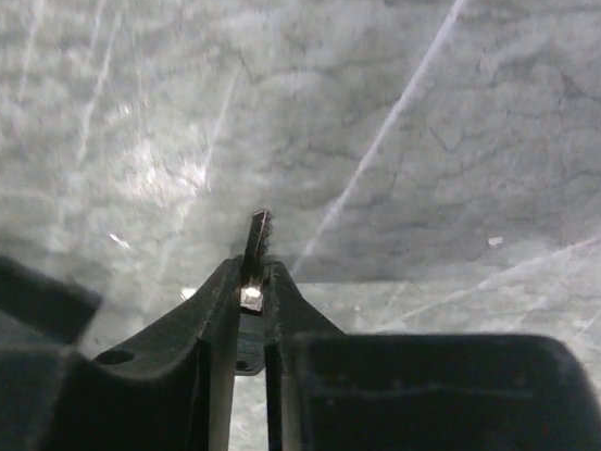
I'd like the distance from the camera to the spot at pixel [536, 226]. Round it.

It's about 15cm away.

The spot at pixel [359, 195] is how far from the camera? Round it.

That's 14cm.

Length of the straight line joining the spot at pixel [163, 280] and the spot at pixel [41, 130]? Round it.

They're about 6cm apart.

